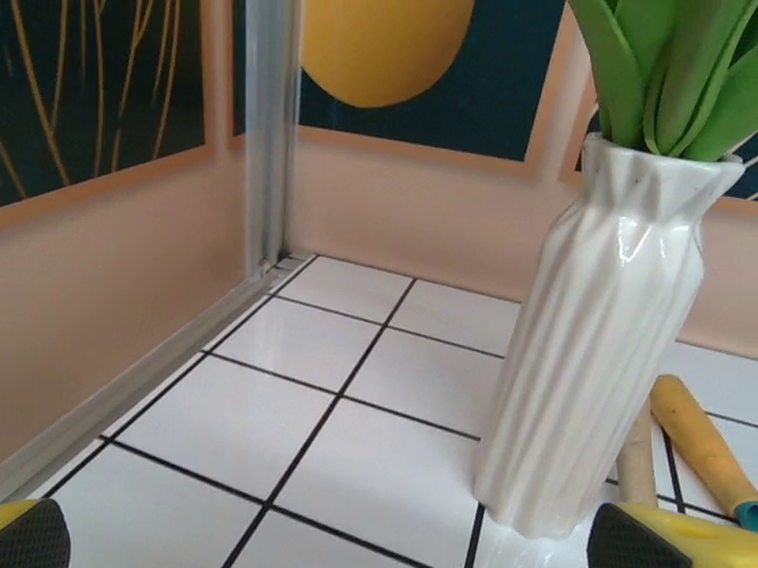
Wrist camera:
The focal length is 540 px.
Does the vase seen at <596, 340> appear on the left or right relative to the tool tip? Right
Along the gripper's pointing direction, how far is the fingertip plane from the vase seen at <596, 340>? 5 in
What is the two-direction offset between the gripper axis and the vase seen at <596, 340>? Right by 4 in / down by 1 in
